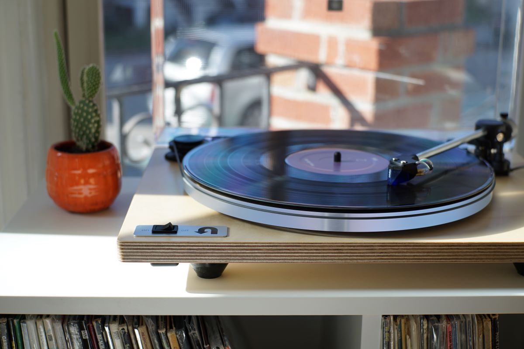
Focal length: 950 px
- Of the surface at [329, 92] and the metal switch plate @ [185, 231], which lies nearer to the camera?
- the metal switch plate @ [185, 231]
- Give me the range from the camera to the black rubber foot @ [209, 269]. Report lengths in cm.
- 84.1 centimeters
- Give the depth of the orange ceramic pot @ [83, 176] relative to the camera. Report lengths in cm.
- 99.3 centimeters
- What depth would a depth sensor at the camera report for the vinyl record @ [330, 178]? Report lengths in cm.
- 89.4 centimeters
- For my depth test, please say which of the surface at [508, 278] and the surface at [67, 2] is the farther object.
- the surface at [67, 2]
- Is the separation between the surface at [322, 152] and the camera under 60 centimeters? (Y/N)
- N
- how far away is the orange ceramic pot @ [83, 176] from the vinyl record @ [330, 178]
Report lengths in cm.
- 27.0 centimeters
